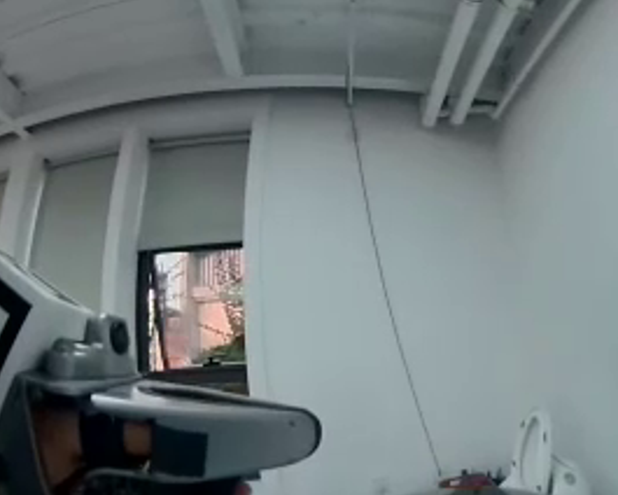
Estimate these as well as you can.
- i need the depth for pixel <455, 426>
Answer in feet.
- Roughly 5.4 feet.
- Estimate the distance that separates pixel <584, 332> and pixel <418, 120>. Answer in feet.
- Roughly 5.6 feet.
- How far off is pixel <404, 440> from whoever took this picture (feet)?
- Roughly 5.5 feet.
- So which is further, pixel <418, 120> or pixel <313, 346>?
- Pixel <418, 120>.
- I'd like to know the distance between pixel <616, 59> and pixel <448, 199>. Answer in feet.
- Roughly 4.0 feet.
